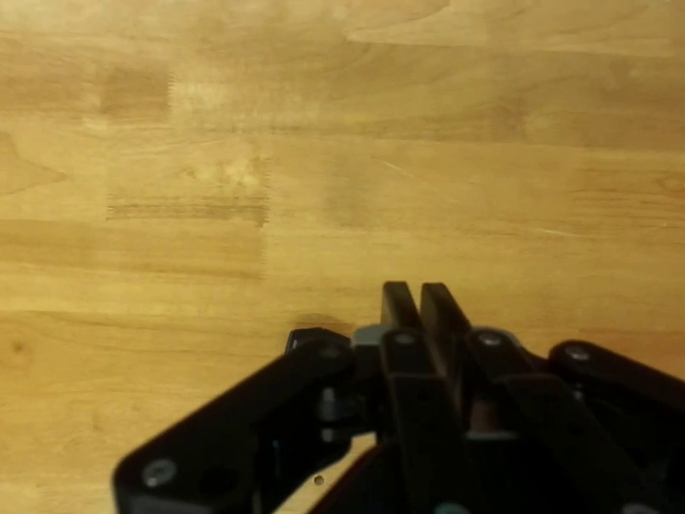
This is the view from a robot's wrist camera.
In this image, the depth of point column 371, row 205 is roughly 44.2 centimetres.
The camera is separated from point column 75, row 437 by 44.5 centimetres.
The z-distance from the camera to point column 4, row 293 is 43.0 centimetres.
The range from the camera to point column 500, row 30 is 43.5 centimetres.
